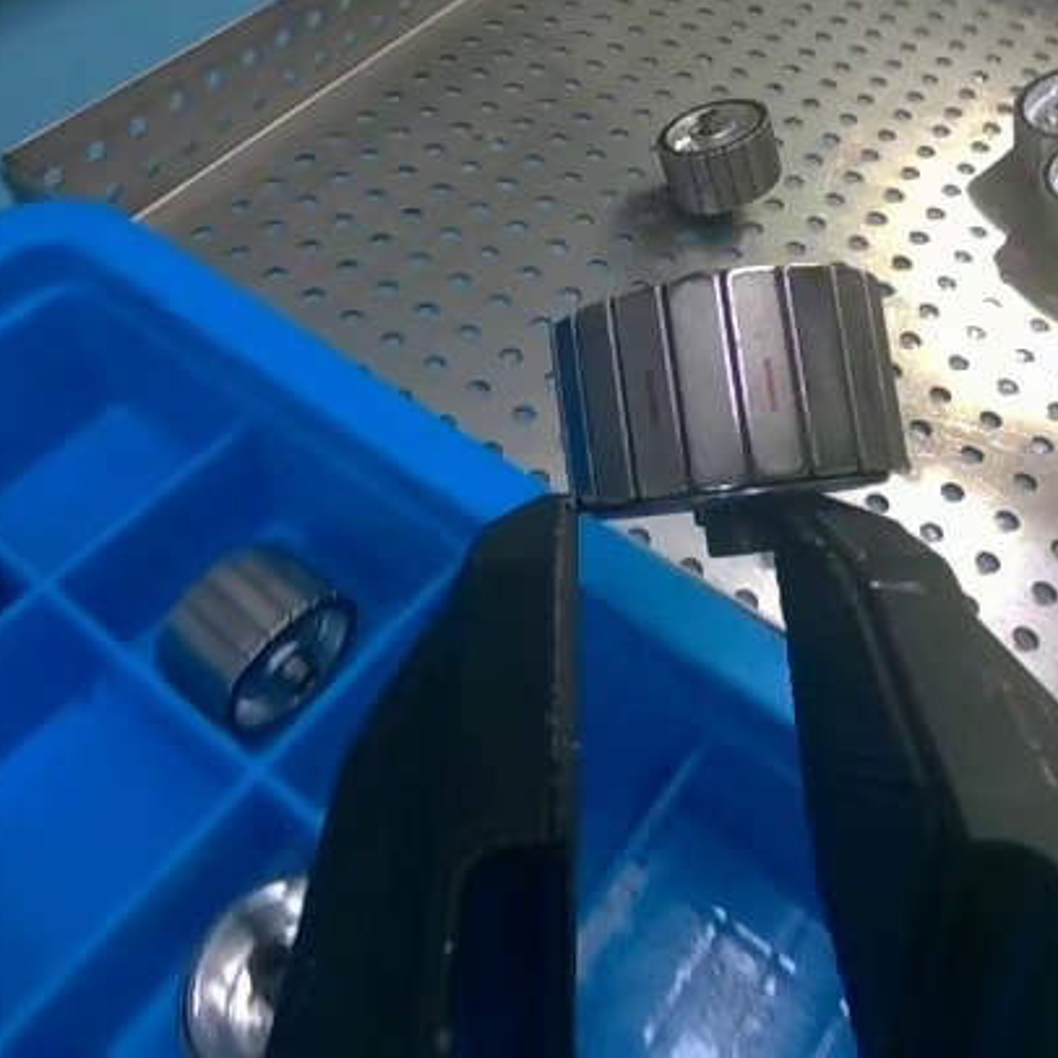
> is the metal roller @ x=736, y=381 thinner than 1 cm across
no
> The metal roller @ x=736, y=381 is how far from the camera? (Unit: cm) A rough figure will do.
The camera is 9 cm from the metal roller @ x=736, y=381.
> What's the real length of the metal roller @ x=736, y=381, longest dimension? (Unit: cm) A rough figure will do.
3 cm, roughly.
